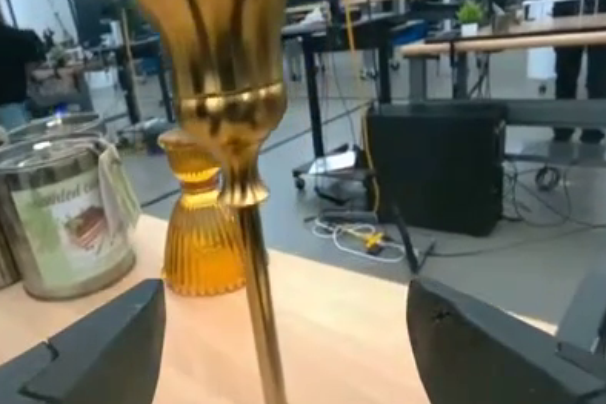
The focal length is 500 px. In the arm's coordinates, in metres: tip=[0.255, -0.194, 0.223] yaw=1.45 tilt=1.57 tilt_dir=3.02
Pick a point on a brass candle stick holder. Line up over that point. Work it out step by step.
Brass candle stick holder: at (234, 165)
Where the gripper would land: below the picture
Error right in the picture ≈ -0.008 m
Error up in the picture ≈ 0.008 m
Picture right, in the arm's axes = (cos(yaw), sin(yaw)) = (cos(1.45), sin(1.45)) = (0.121, 0.993)
Picture up, in the arm's axes = (-sin(yaw), cos(yaw)) = (-0.993, 0.121)
Move = error right × picture right + error up × picture up = -0.008 × (0.121, 0.993) + 0.008 × (-0.993, 0.121) = (-0.009, -0.007) m
Target = tip + move = (0.255, -0.194) + (-0.009, -0.007) = (0.246, -0.201) m
Length of the move = √((-0.009)² + (-0.007)²) = 0.011 m
Already lined up (within 0.02 m)? 0.011 < 0.02, so yes
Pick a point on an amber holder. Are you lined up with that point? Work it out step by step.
Amber holder: at (200, 234)
Where the gripper would land: below the picture
Error right in the picture ≈ -0.045 m
Error up in the picture ≈ 0.182 m
Picture right, in the arm's axes = (cos(yaw), sin(yaw)) = (cos(1.45), sin(1.45)) = (0.121, 0.993)
Picture up, in the arm's axes = (-sin(yaw), cos(yaw)) = (-0.993, 0.121)
Move = error right × picture right + error up × picture up = -0.045 × (0.121, 0.993) + 0.182 × (-0.993, 0.121) = (-0.186, -0.023) m
Target = tip + move = (0.255, -0.194) + (-0.186, -0.023) = (0.069, -0.217) m
Length of the move = √((-0.186)² + (-0.023)²) = 0.187 m
Lined up (within 0.02 m)? 0.187 ≥ 0.02, so no
